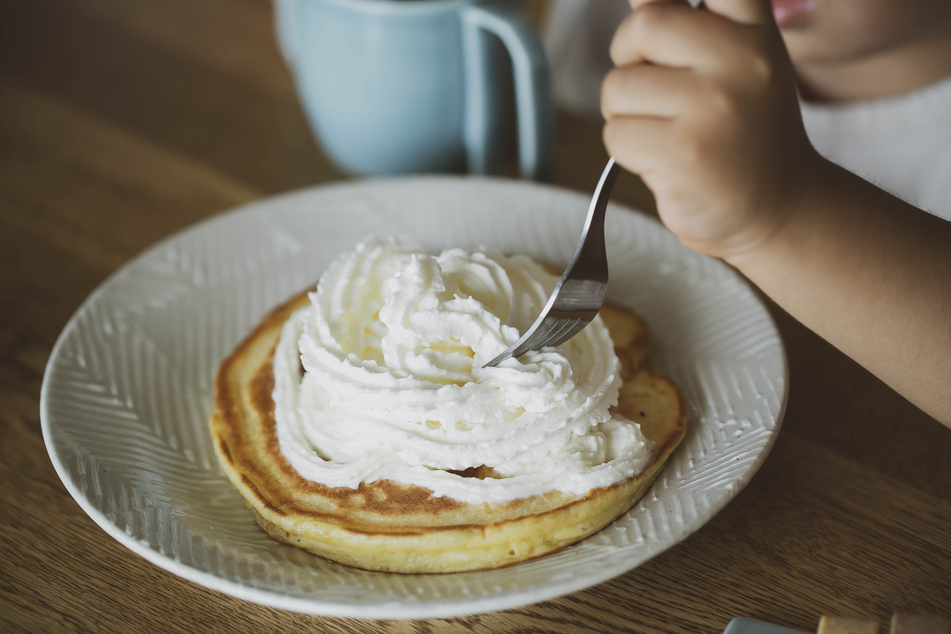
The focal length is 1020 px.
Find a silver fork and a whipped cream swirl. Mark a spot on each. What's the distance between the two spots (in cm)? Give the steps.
Silver fork: pixel (574, 282), depth: about 29.6 cm
Whipped cream swirl: pixel (438, 386), depth: about 28.9 cm
Difference in the image plane: about 4.9 cm
Depth difference = 29.6 - 28.9 = 0.7 cm
Distance = sqrt(difference in the image plane^2 + depth difference^2) = sqrt(4.9^2 + 0.7^2) = 4.9 cm
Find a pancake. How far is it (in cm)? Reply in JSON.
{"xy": [415, 509], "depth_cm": 28.4}
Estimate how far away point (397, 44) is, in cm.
40.6
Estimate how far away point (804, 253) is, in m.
0.272
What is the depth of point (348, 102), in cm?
42.9
